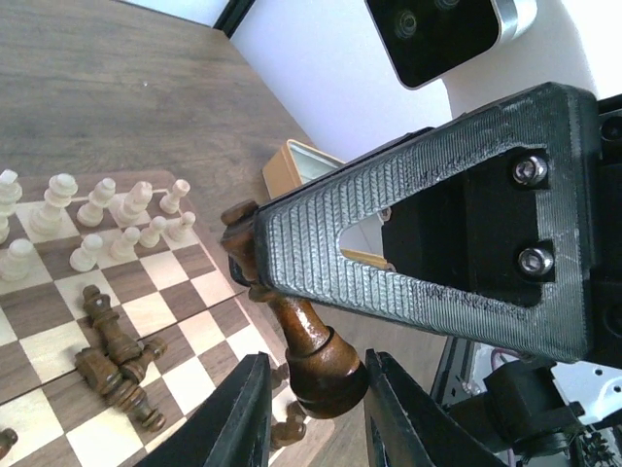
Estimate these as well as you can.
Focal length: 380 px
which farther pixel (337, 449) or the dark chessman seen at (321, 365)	pixel (337, 449)
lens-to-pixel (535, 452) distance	377 mm
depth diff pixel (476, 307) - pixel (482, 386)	-496 mm
